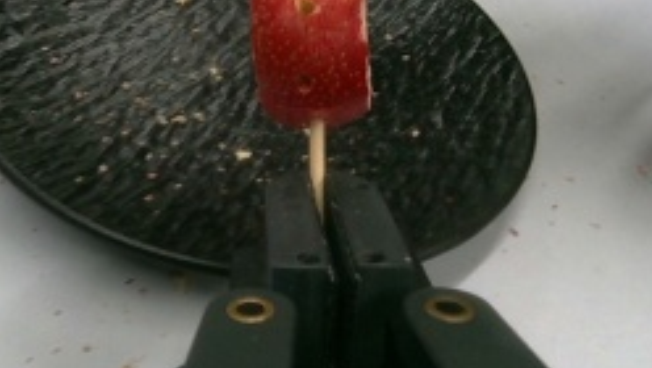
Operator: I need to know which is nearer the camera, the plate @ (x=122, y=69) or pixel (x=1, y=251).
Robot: pixel (x=1, y=251)
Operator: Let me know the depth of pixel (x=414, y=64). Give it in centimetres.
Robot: 23.7cm
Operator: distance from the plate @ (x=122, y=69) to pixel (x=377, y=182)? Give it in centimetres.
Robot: 9.7cm
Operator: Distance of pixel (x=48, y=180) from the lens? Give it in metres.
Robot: 0.144m
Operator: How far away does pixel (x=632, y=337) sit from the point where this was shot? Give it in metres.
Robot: 0.189m
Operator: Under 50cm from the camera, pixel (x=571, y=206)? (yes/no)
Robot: yes
